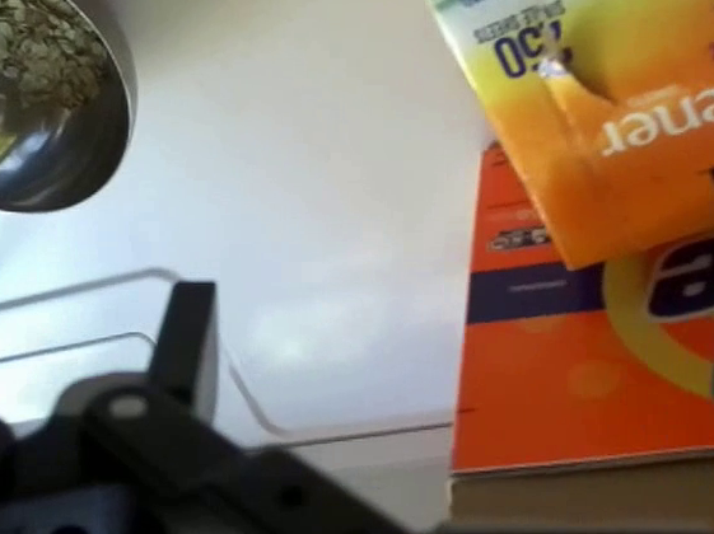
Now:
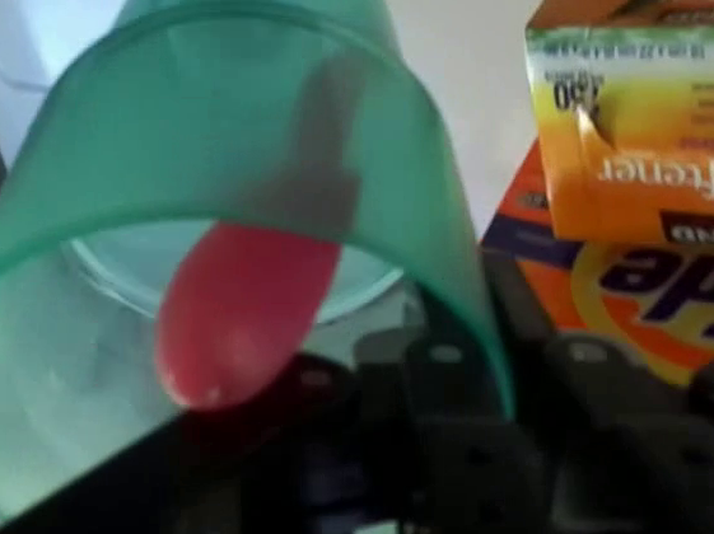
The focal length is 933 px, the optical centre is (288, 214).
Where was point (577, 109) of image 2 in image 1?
[539, 65]
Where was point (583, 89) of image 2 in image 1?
[538, 33]
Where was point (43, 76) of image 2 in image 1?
out of view
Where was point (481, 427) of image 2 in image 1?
on the gripper
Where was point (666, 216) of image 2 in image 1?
out of view
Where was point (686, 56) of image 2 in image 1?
out of view
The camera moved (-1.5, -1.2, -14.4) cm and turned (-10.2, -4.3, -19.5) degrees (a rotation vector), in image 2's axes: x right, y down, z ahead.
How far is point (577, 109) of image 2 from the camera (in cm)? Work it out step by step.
Match in image 1: (539, 65)
Lens distortion: small
Without the rotation = (539, 65) rotated by (10.2, 4.3, 19.5) degrees = (693, -2)
Disparity in x = 693 - 577 = 116 px
Pixels from centre = 693 - 288 = 405 px
Depth = (focal length * move right - pixels from centre * move ahead) / disparity = (933 * (-1.5) - 405 * (-14.4)) / 116 = (-1399.5 - (-5832)) / 116 = 4432.5 / 116 = 38.2 cm
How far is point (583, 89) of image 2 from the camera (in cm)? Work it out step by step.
Match in image 1: (538, 33)
Lens distortion: small
Without the rotation = (538, 33) rotated by (10.2, 4.3, 19.5) degrees = (706, -36)
Disparity in y = -36 - 89 = -125 px
Pixels from centre = -36 - 214 = -250 px
Depth = (focal length * move down - pixels from centre * move ahead) / disparity = (933 * (-1.2) - (-250) * (-14.4)) / (-125) = (-1119.6 - 3600) / (-125) = -4719.6 / (-125) = 37.8 cm
